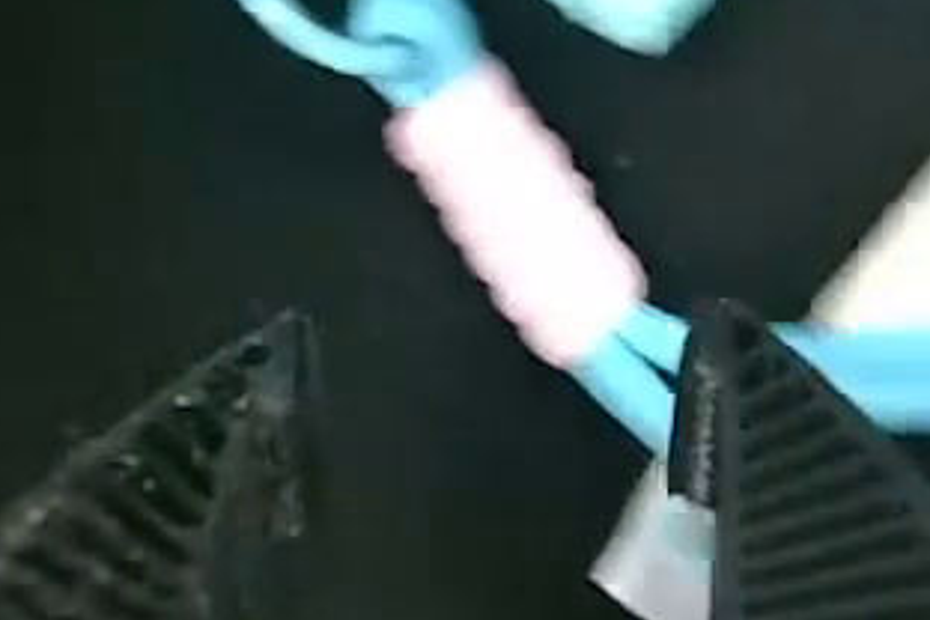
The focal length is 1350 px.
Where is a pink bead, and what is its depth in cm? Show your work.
Position in the image: (520, 210)
Edge pixels: (439, 92), (607, 338)
Apparent span = sqrt((607 - 439)^2 + (338 - 92)^2) = 298 px
True span ≈ 3.5 cm
Depth = focal length * true span / apparent span = 1350 * 3.5 / 298 = 15.9 cm
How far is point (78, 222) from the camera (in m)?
0.156
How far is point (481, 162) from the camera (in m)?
0.155
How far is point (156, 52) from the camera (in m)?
0.153
